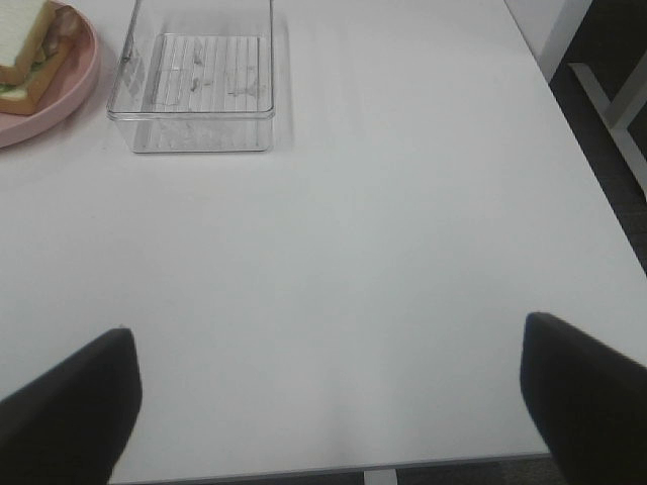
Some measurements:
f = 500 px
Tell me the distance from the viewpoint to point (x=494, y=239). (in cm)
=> about 40.2cm
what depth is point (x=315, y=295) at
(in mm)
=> about 365mm
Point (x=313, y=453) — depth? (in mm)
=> about 306mm
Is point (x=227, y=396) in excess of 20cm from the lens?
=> yes
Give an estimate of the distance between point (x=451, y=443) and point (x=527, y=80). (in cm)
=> about 37.2cm
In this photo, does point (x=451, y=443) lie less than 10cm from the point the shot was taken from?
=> no
